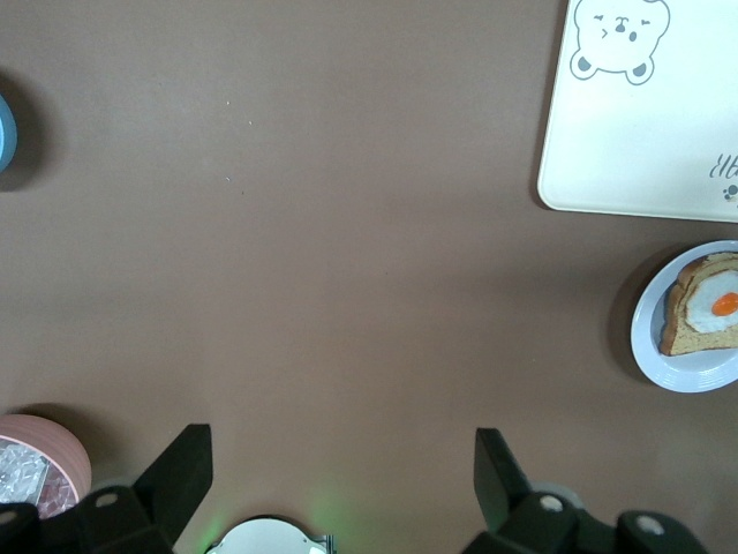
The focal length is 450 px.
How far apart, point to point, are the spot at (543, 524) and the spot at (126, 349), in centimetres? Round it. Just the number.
61

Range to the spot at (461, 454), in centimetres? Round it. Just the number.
67

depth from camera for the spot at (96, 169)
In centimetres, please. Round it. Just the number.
52

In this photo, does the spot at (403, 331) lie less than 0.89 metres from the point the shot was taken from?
yes

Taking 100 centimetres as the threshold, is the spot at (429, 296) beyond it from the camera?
no

